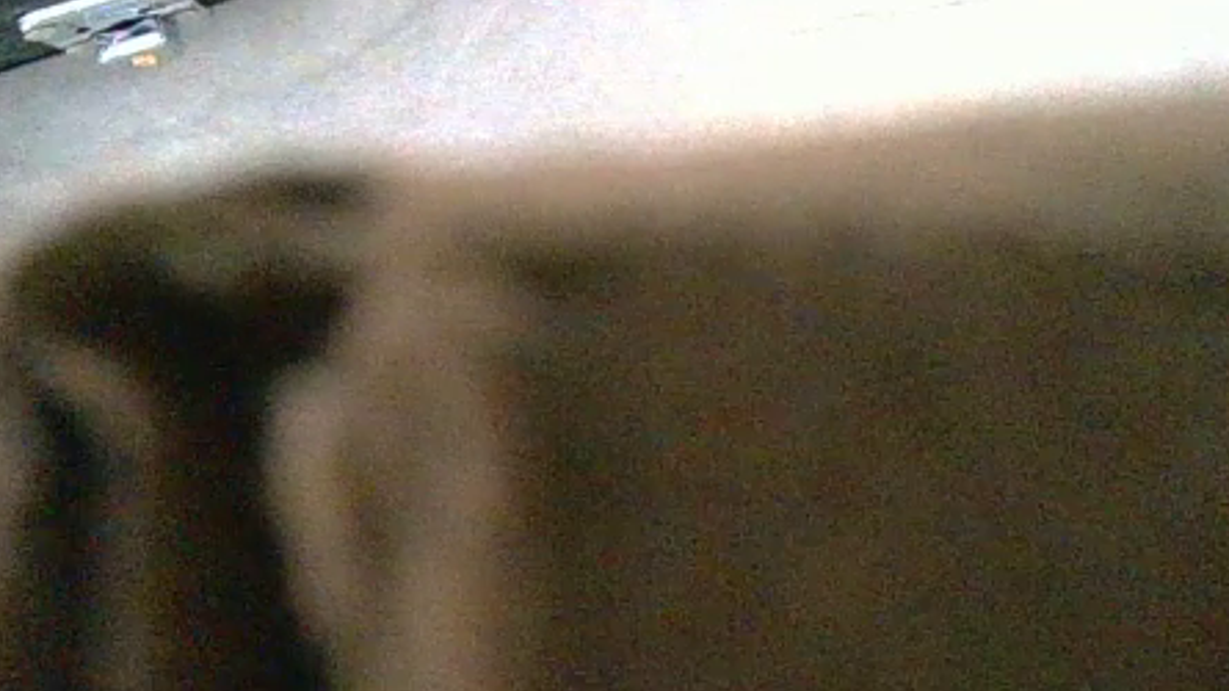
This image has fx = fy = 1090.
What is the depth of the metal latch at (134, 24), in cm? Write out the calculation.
True size: about 2.7 cm
Opposite edges: (58, 49), (198, 5)
Size in the image = sqrt((198 - 58)^2 + (49 - 5)^2) = 147 px
Distance from the camera = focal length * true size / size in the image = 1090 * 2.7 / 147 = 20.0 cm
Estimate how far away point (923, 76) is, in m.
0.256
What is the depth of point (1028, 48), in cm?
25.8
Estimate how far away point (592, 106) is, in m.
0.248
